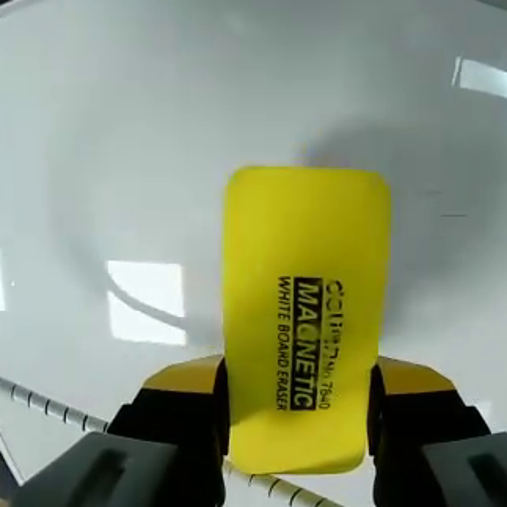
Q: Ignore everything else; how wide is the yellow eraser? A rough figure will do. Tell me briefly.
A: My estimate is 4 cm.
